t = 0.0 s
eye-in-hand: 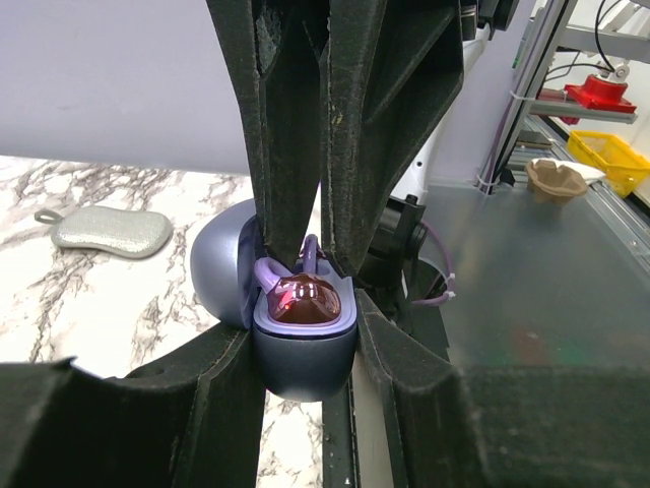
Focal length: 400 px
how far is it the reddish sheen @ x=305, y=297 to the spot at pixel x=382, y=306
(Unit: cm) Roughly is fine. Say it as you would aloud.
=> forty-two centimetres
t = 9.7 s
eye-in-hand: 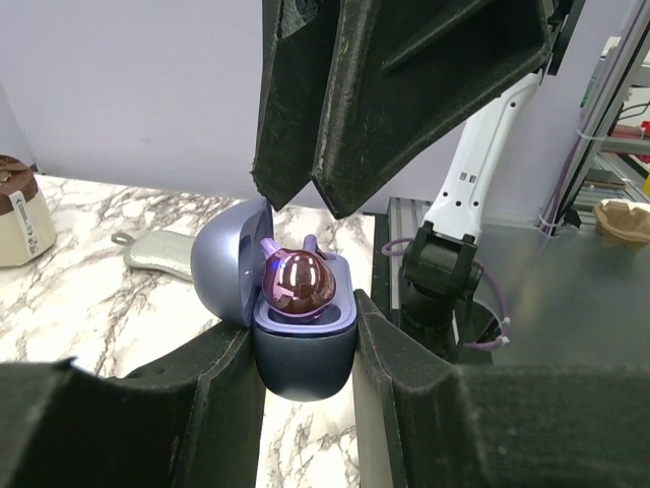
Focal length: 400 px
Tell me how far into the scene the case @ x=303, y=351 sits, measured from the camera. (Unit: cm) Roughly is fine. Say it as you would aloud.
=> eleven centimetres
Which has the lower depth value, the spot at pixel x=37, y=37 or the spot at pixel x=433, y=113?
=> the spot at pixel x=433, y=113
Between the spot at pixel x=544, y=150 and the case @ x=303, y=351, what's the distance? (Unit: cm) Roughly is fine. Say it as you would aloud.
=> seventy-one centimetres
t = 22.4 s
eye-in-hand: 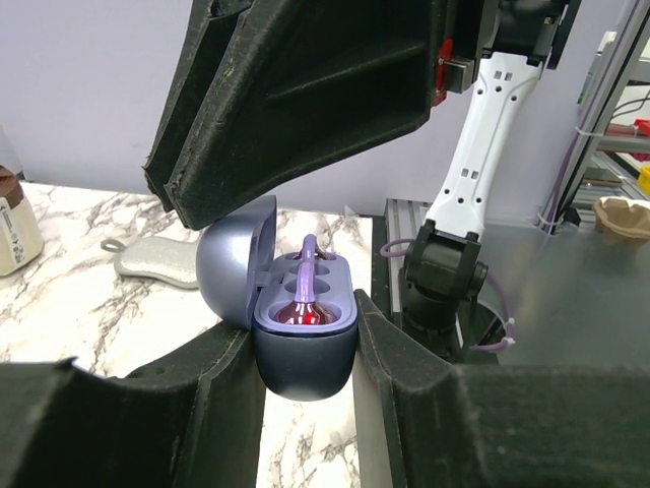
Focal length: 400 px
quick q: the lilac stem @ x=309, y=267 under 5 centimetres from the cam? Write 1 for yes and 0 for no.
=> 0
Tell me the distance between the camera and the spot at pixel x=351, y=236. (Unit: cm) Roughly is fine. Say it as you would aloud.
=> sixty-eight centimetres
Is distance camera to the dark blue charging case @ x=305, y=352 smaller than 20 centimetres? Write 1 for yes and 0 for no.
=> 1
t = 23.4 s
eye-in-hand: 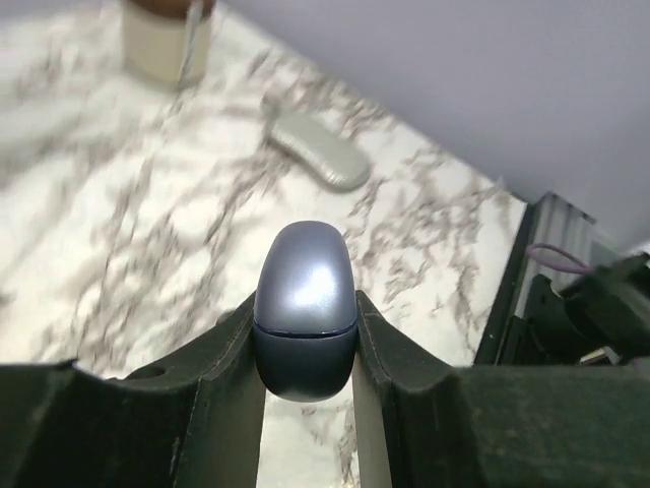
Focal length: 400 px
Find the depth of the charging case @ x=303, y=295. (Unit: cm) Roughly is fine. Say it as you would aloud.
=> ten centimetres
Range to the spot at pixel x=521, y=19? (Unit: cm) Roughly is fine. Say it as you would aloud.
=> fifty-four centimetres
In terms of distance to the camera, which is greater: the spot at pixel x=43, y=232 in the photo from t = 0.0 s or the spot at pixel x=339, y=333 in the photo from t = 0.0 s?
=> the spot at pixel x=43, y=232 in the photo from t = 0.0 s
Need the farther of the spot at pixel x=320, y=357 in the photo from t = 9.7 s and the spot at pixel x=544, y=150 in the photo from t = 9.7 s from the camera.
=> the spot at pixel x=544, y=150 in the photo from t = 9.7 s
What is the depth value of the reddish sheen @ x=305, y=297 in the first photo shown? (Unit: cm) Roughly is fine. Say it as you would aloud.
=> ten centimetres
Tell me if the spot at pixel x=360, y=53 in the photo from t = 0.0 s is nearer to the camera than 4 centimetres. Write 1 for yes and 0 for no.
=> 0
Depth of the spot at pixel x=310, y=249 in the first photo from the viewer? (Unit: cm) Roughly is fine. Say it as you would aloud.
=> twelve centimetres
